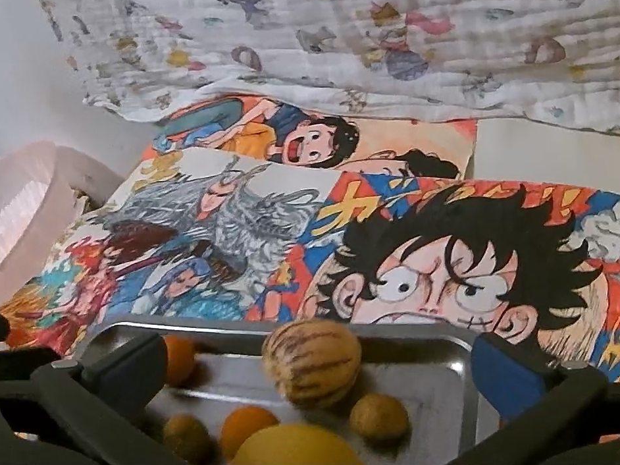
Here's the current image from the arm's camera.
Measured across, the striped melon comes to 5.3 centimeters.
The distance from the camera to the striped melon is 24.7 centimeters.
